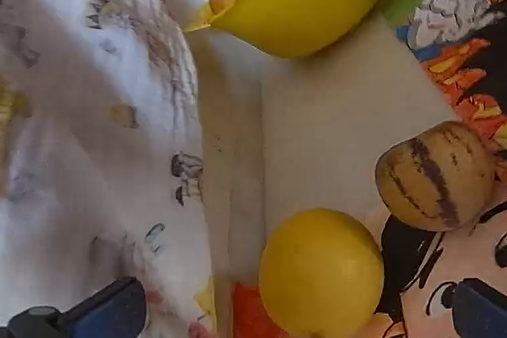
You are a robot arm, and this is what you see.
Query: After applying np.flipud to the image, which would appear higher, the striped fruit seen at (433,174) or the lemon seen at (322,276)?
1) the striped fruit
2) the lemon
Result: 2
Query: Suppose a detector swapped the horizontal pixel positions of the lemon seen at (322,276) and the striped fruit seen at (433,174), with x growing rightward. Would the x-value it gives the striped fruit seen at (433,174) be too large or too small?
1) too small
2) too large
Result: 1
Query: If the arm reached for the image centre instead of the striped fruit seen at (433,174), which way would it need to shift to reach the striped fruit seen at (433,174), left or right?
1) right
2) left
Result: 1
